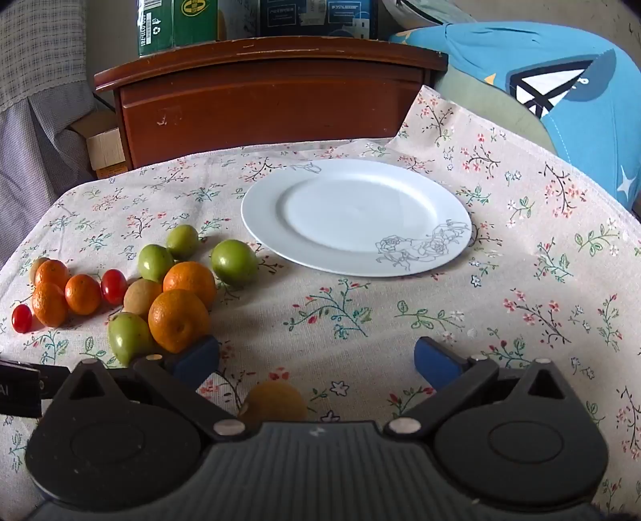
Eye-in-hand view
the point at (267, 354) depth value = 15.3cm
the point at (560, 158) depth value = 18.2cm
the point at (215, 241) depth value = 23.3cm
